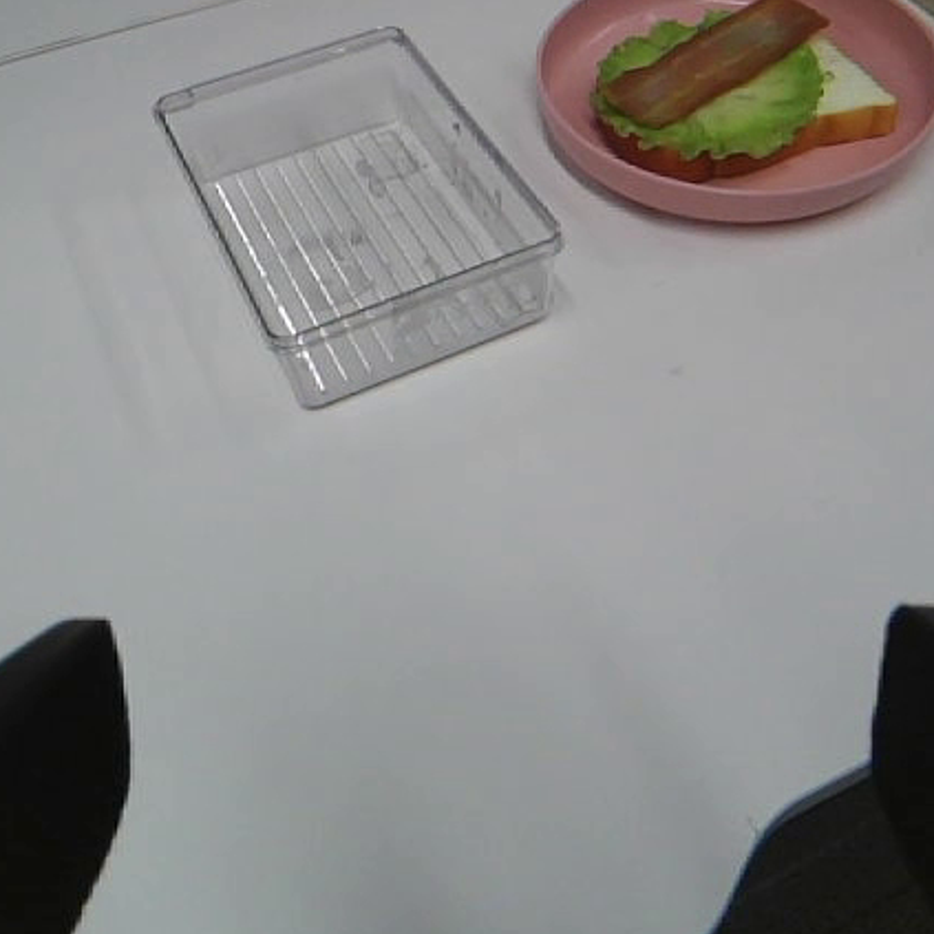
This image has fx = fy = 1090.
the sandwich at pixel (725,96) measured width: 140 mm.
